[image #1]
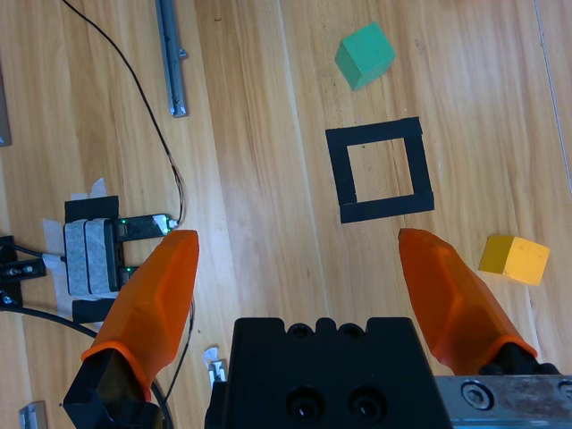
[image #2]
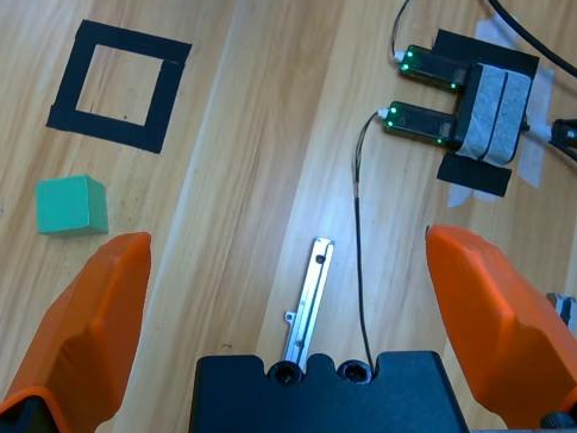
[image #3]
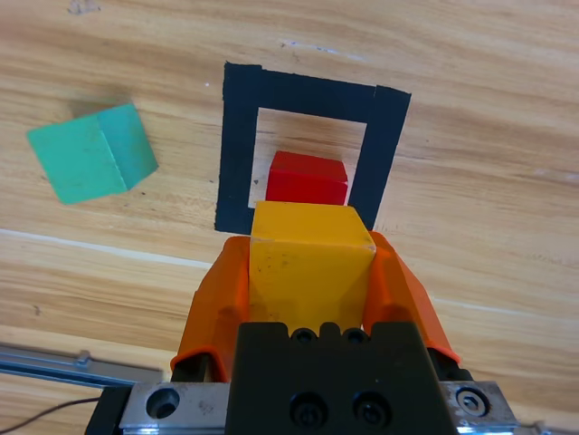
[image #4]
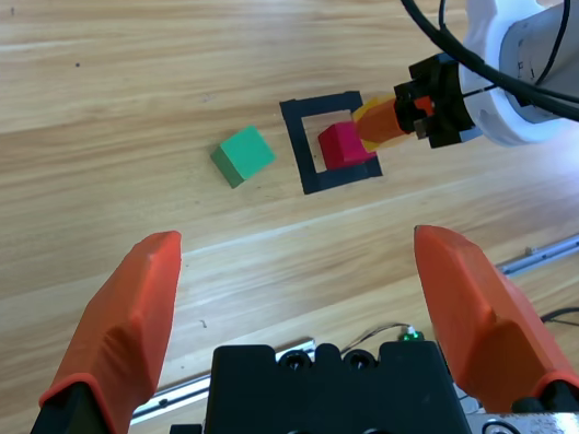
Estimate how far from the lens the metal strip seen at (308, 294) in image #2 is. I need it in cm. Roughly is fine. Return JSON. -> {"value_cm": 36}
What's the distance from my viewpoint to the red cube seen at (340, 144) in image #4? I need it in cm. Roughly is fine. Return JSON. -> {"value_cm": 44}
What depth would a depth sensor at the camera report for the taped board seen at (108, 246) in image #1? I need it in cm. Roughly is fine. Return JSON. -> {"value_cm": 35}
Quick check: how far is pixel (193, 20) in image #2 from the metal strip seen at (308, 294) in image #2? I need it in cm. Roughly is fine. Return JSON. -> {"value_cm": 26}
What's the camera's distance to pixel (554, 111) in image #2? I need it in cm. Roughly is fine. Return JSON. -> {"value_cm": 40}
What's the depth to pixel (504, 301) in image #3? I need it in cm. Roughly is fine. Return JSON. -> {"value_cm": 25}
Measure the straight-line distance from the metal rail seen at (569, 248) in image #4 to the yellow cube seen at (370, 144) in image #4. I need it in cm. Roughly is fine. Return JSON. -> {"value_cm": 37}
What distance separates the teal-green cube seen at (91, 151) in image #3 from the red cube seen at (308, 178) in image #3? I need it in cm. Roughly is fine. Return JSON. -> {"value_cm": 11}
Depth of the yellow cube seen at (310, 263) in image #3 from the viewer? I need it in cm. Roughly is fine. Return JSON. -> {"value_cm": 12}
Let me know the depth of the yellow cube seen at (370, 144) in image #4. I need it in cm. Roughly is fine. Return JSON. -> {"value_cm": 40}
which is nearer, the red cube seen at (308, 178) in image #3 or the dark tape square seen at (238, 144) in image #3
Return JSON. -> {"value": "red cube"}
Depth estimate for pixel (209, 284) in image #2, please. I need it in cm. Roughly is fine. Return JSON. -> {"value_cm": 37}
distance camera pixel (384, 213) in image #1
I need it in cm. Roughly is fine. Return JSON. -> {"value_cm": 37}
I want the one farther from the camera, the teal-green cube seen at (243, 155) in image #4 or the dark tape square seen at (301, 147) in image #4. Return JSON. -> {"value": "dark tape square"}
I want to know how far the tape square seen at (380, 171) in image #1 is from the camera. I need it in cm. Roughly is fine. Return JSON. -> {"value_cm": 37}
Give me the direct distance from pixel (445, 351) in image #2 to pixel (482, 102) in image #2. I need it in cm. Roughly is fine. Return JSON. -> {"value_cm": 20}
